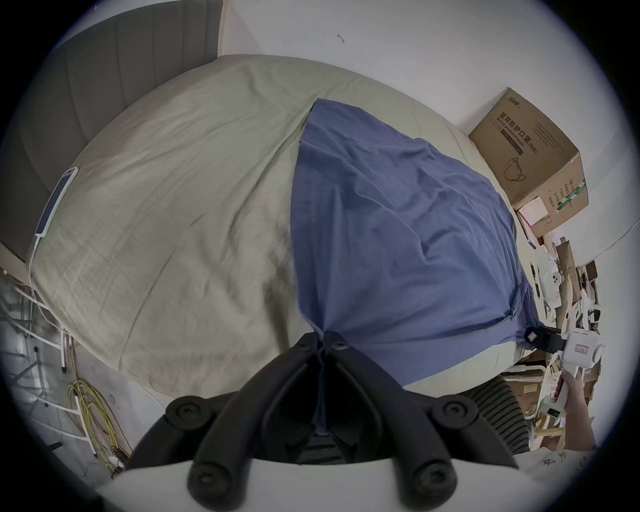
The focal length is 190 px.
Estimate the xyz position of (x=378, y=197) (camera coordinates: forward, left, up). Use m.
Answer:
(0.232, -0.075, 0.077)

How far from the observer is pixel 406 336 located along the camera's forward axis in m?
0.174

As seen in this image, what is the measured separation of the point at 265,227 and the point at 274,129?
0.187 m

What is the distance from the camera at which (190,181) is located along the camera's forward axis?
0.182 metres

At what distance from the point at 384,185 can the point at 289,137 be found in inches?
6.35

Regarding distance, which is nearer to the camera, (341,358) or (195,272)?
(341,358)

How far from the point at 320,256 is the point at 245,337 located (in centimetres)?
10.1

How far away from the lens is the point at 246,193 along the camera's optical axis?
19.4 cm

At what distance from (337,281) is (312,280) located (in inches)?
0.92

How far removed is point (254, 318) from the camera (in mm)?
152

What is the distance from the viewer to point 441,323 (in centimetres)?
18.5

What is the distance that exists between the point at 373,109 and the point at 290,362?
0.575 meters

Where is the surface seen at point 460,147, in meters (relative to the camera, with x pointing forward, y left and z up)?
(0.535, -0.558, 0.434)

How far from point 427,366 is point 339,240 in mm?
173

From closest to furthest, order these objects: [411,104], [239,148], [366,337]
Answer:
1. [366,337]
2. [239,148]
3. [411,104]

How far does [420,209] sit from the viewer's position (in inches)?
10.04

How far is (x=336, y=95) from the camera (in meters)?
0.384

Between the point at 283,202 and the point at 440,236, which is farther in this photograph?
the point at 440,236

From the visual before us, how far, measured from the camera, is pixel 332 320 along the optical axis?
0.161 meters

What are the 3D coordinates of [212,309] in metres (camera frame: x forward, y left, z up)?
(0.145, 0.094, -0.046)

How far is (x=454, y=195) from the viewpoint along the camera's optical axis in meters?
0.291

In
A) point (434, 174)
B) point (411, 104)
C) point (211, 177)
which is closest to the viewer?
point (211, 177)
